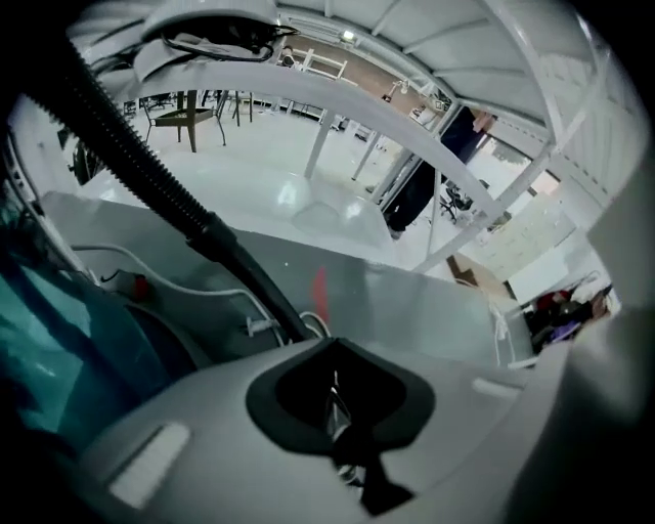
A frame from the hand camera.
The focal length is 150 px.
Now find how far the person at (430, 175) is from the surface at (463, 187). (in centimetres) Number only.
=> 69.7
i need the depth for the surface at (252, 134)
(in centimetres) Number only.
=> 147.2
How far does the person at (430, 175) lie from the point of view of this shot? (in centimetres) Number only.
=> 81.6
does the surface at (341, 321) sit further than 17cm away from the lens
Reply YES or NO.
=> YES.
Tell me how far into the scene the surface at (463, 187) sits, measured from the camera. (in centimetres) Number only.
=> 30.0
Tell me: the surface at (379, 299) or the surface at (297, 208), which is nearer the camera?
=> surface at (379, 299)
